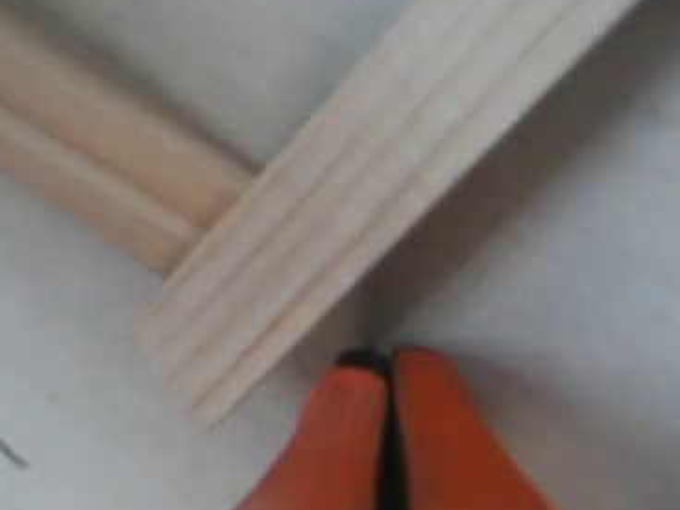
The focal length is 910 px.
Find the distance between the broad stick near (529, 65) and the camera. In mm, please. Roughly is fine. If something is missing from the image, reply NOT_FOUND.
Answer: 94 mm
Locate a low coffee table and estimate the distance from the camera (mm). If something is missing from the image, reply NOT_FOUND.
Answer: NOT_FOUND
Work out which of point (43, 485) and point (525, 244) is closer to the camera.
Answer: point (525, 244)
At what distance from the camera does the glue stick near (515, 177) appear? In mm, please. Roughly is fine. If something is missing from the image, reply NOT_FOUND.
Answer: NOT_FOUND
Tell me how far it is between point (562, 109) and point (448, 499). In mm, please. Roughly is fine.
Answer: 50 mm
